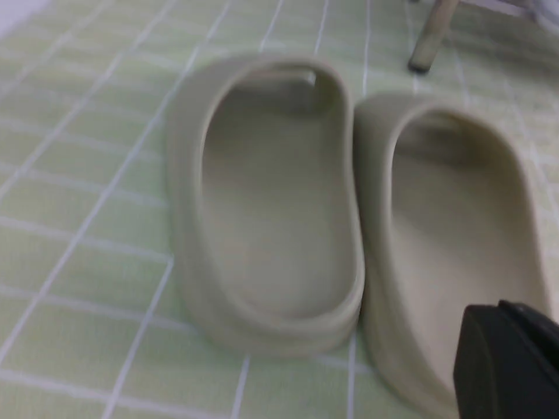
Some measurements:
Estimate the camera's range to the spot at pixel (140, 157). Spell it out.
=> three hundred nineteen millimetres
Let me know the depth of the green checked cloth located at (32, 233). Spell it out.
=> two hundred sixty millimetres
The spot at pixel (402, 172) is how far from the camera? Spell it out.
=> three hundred forty-one millimetres
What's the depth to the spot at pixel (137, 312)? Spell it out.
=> two hundred thirty-seven millimetres
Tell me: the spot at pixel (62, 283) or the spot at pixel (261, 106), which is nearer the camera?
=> the spot at pixel (62, 283)
